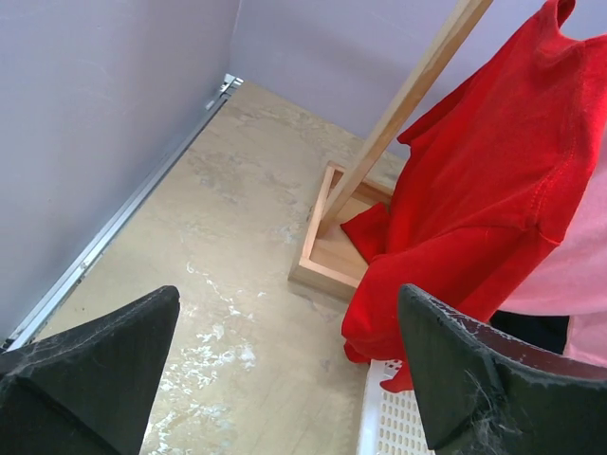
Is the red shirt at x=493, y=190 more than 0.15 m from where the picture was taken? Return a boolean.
True
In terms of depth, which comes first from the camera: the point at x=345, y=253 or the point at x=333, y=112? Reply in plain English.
The point at x=345, y=253 is closer.
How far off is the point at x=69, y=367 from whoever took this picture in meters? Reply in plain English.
It's 0.079 m away.
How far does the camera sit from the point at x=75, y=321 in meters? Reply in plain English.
The point at x=75, y=321 sits about 0.436 m away.
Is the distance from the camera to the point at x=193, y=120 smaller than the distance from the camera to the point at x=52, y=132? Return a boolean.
False
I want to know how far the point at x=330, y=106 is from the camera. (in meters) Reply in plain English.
The depth is 0.812 m.
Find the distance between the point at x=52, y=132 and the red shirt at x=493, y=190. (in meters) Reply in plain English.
That's roughly 0.419 m.
